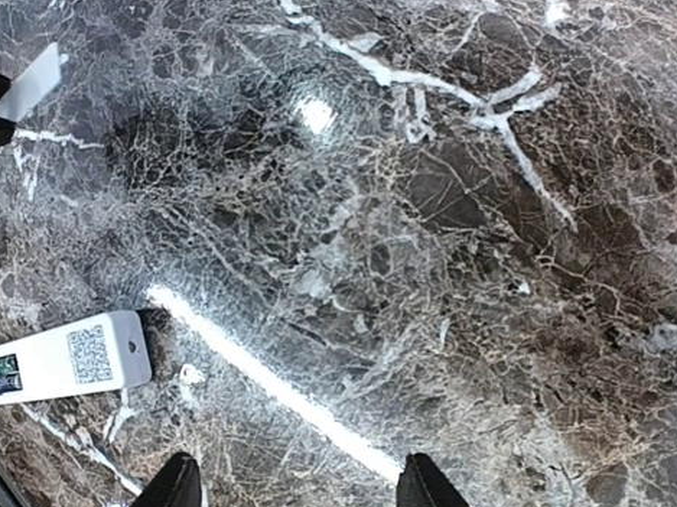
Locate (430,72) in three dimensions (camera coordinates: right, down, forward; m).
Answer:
(0.035, -0.066, 0.172)

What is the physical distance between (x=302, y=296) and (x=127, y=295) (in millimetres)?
94

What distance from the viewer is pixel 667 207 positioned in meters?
0.14

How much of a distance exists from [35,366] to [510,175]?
0.795ft

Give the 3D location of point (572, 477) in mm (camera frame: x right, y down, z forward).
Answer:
(83, 79, 150)

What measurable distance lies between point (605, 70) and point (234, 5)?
0.16m

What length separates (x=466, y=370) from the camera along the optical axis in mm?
166

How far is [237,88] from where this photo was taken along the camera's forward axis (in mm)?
202

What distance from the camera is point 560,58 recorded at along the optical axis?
15.4 centimetres

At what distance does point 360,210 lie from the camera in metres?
0.18

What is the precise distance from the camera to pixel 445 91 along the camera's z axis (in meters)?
0.17

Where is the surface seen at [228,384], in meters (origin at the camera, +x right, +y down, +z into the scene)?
(-0.046, 0.056, 0.201)

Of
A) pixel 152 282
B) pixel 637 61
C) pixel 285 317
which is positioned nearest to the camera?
pixel 637 61

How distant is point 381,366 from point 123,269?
13.3 centimetres

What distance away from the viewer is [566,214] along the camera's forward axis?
15.4 centimetres

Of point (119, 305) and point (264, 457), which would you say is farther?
point (119, 305)

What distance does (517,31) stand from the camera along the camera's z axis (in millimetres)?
160

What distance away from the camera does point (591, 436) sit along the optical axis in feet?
0.49

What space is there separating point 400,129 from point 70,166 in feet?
0.60

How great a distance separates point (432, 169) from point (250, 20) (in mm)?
107

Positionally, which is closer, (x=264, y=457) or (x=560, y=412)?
(x=560, y=412)

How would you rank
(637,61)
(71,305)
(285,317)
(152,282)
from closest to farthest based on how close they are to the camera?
(637,61)
(285,317)
(152,282)
(71,305)
